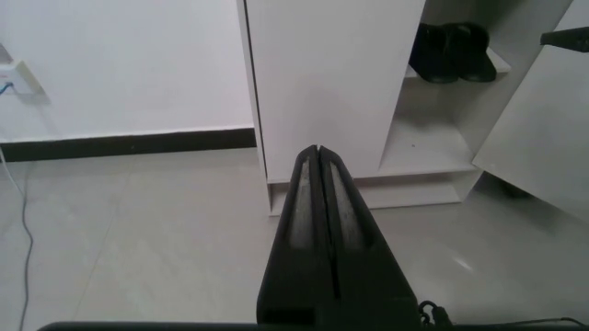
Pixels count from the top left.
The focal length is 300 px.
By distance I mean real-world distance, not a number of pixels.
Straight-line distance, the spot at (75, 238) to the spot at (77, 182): 15.1 cm.
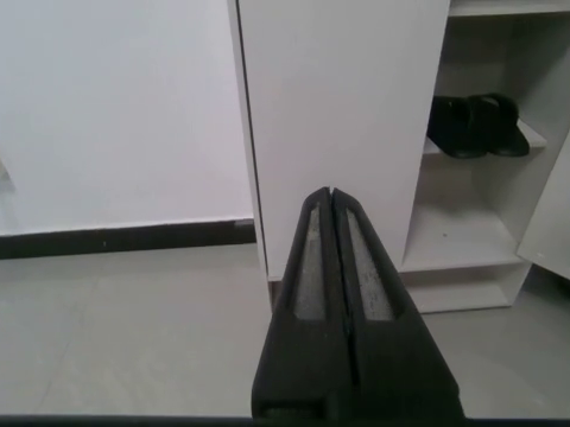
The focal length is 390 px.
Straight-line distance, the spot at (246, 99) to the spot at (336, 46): 10.6 cm.
